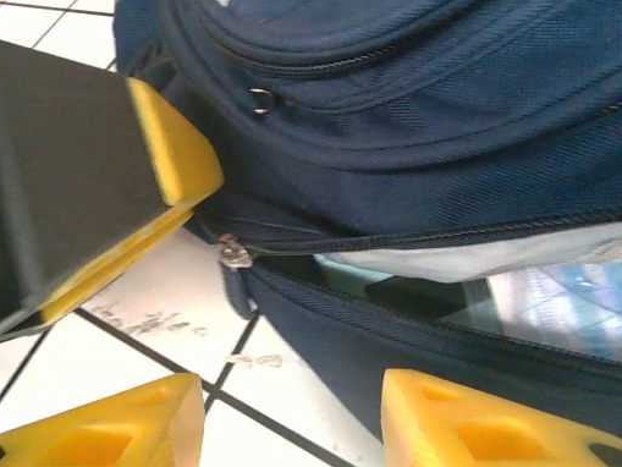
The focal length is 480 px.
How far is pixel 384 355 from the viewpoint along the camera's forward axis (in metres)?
0.15

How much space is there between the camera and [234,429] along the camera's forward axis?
0.614ft

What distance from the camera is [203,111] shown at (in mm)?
168

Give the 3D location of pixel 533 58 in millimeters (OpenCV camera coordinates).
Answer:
(47, -37, 103)

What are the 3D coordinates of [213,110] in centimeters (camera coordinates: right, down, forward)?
(-3.4, -4.2, 16.3)

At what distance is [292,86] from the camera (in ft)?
0.42

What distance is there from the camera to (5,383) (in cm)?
22.4

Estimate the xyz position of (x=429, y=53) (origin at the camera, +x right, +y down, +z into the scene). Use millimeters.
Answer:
(27, -41, 110)

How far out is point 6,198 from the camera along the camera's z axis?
0.10m

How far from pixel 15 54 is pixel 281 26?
63 mm

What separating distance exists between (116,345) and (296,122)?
14.6 cm

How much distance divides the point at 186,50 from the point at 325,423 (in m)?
0.14

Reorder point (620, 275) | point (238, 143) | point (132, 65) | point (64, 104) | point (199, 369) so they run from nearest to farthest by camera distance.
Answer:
point (64, 104) → point (620, 275) → point (238, 143) → point (199, 369) → point (132, 65)

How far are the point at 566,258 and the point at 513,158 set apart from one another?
3.1 cm

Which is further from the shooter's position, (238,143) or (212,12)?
(238,143)

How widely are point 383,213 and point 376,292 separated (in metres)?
0.04

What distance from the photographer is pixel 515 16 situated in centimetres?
10.2

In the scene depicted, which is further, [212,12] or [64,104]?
[212,12]

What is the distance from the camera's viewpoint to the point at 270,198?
0.16m

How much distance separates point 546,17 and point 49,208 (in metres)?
0.11

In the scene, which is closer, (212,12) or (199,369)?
(212,12)

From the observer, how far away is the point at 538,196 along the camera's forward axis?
0.12 m

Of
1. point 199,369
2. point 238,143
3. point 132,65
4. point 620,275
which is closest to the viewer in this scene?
point 620,275
